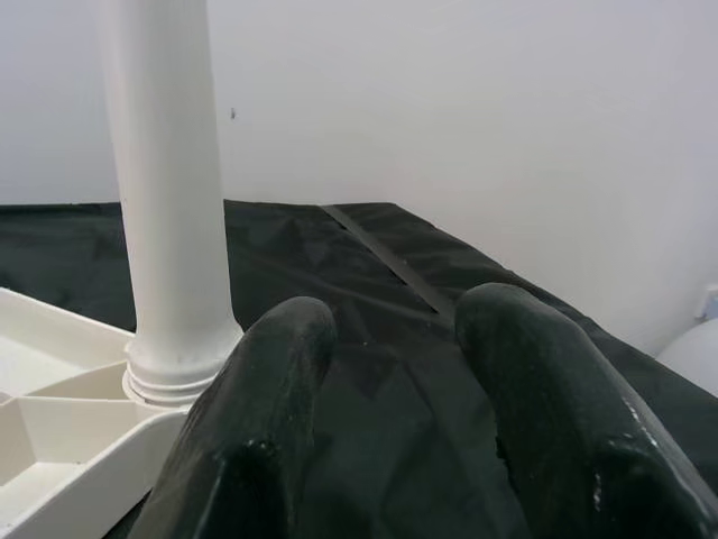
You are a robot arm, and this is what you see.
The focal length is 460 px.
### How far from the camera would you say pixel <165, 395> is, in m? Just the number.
0.172

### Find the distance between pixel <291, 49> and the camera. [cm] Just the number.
48.7

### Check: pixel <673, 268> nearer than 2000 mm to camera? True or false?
True

